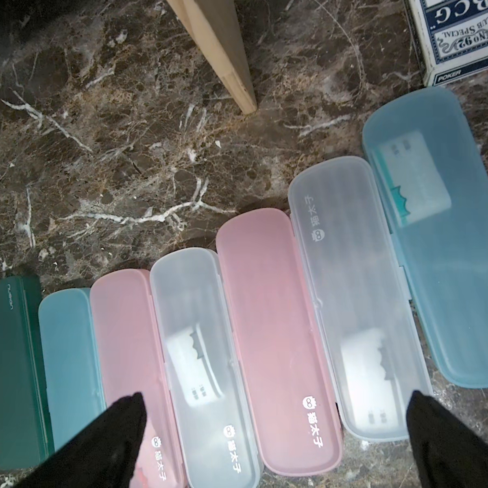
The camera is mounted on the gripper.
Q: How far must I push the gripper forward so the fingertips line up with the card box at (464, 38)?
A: about 0.195m
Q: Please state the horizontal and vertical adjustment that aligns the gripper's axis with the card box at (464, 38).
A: 0.146m right, 0.131m up
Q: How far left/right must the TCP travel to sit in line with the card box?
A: 0.146m right
